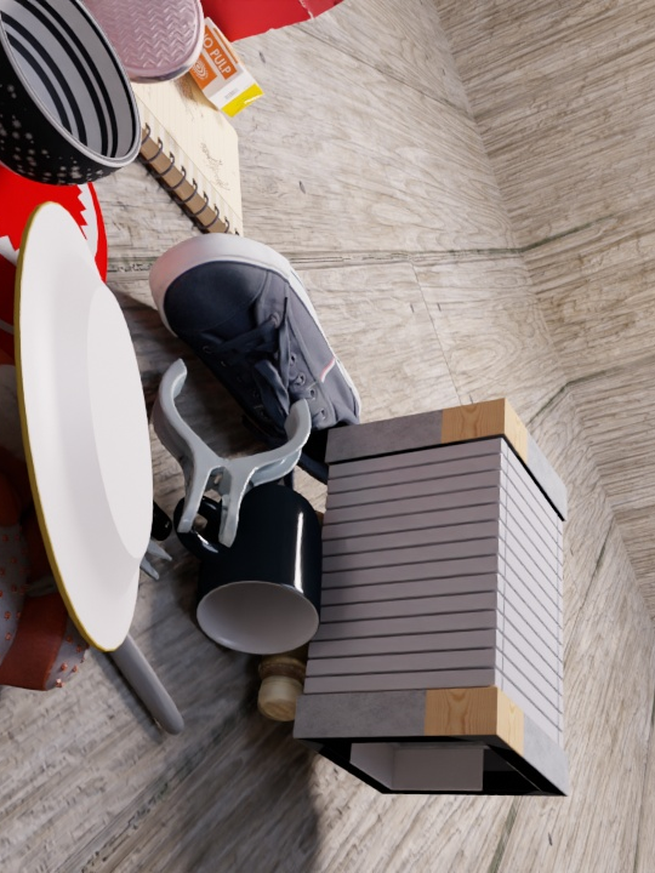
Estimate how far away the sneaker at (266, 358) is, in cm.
88.2
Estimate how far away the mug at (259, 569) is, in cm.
77.8
